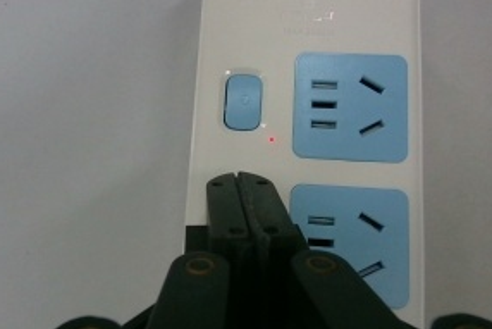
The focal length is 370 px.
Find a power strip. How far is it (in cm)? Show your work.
Position in the image: (308, 99)
Endpoints: (191, 149), (420, 149)
Span in pixels = 420 - 191 = 229 px
True span: about 7.1 cm
Depth = focal length * true span / span in pixels = 370 * 7.1 / 229 = 11.5 cm
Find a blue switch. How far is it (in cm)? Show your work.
Position in the image: (243, 102)
Endpoints: (242, 74), (242, 130)
Span in pixels = 130 - 74 = 56 px
True span: about 1.9 cm
Depth = focal length * true span / span in pixels = 370 * 1.9 / 56 = 12.6 cm
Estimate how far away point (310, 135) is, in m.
0.12
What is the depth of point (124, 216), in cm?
14.7
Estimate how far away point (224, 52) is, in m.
0.12
